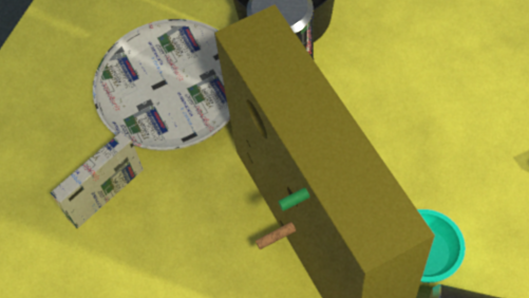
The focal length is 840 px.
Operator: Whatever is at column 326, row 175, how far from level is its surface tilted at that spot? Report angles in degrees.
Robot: approximately 0°
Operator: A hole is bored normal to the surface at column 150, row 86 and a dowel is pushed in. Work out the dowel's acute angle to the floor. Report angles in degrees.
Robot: approximately 90°
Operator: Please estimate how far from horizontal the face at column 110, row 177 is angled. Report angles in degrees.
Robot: approximately 90°
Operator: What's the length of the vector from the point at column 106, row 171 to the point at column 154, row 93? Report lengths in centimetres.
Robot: approximately 11 cm
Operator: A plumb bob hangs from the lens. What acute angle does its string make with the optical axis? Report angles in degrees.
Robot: approximately 28°
